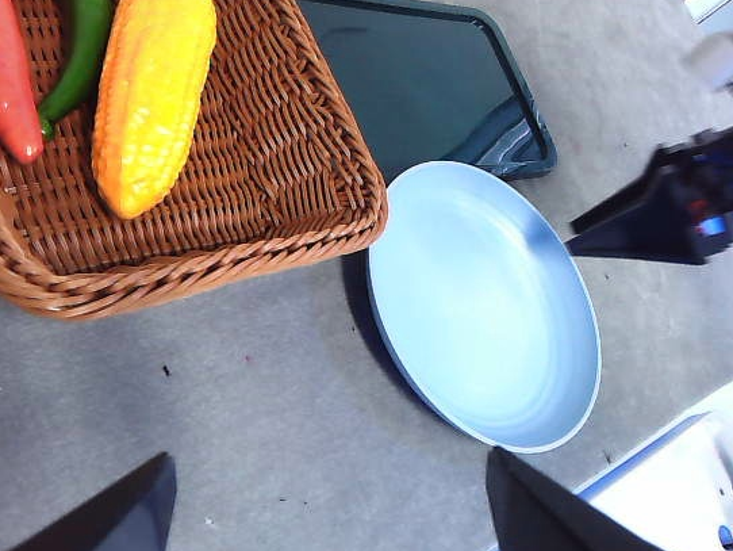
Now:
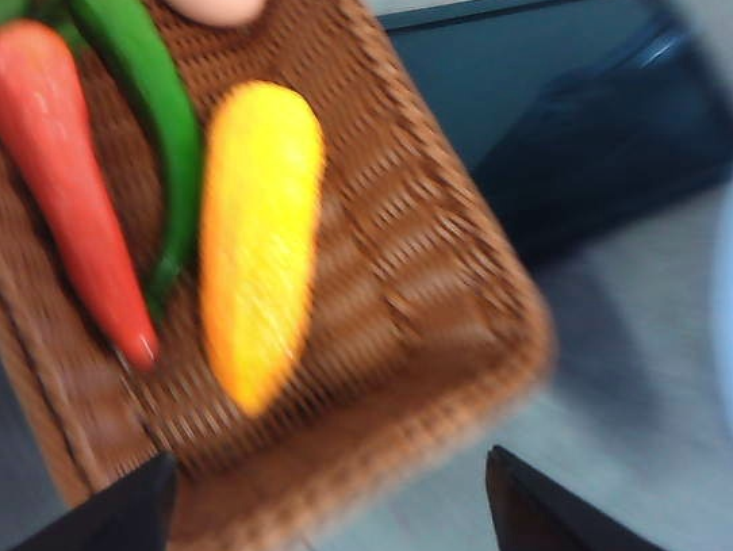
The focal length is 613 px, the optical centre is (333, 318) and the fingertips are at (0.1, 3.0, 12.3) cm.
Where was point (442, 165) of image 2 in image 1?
[317, 67]
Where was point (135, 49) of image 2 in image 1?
out of view
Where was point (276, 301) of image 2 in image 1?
[163, 116]
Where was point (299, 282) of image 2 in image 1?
[186, 112]
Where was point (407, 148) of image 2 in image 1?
[287, 51]
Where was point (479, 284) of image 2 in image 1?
[335, 164]
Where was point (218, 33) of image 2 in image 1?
out of view
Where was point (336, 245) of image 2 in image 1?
[216, 131]
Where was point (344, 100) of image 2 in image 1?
[238, 8]
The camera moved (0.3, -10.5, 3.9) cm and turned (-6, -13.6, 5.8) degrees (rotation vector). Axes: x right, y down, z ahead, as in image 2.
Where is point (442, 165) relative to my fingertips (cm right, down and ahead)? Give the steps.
Same point in image 1: (317, 67)
Lens distortion: small
With the camera's turn undone = (317, 67) rotated by (6, 13.6, -5.8) degrees = (436, -22)
Parallax in y = -22 - 165 = -187 px
Pixels from centre = -22 - 318 = -340 px
Depth = (focal length · move down - pixels from centre · move ahead) / parallax = (613 · (-10.5) - (-340) · 3.9) / (-187) = (-6436.5 - (-1326)) / (-187) = -5110.5 / (-187) = 27.3 cm
Right of the camera = (x - centre x) · depth / focal length = (442 - 333) · 27.3 / 613 = 4.9 cm
Down from the camera = (y - centre y) · depth / focal length = (165 - 318) · 27.3 / 613 = -6.8 cm
Offset = (right, down, depth) - fingertips = (4.9, -6.8, 27.3) - (0.1, 3.0, 12.3) = (4.8, -9.8, 15.0) cm
Would the fingertips close on that exact spot? no
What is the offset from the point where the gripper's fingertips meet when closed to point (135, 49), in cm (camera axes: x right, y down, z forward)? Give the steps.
Same point in image 1: out of view, so can't triangulate
Depth by eye ≈ 27.4 cm
Right of the camera = (x - centre x) · depth / focal length = (135 - 333) · 27.4 / 613 = -8.9 cm
Down from the camera = (y - centre y) · depth / focal length = (49 - 318) · 27.4 / 613 = -12.0 cm
Offset = (right, down, depth) - fingertips = (-8.9, -12.0, 27.4) - (0.1, 3.0, 12.3) = (-9.0, -15.0, 15.1) cm
Would the fingertips close on that exact spot? no
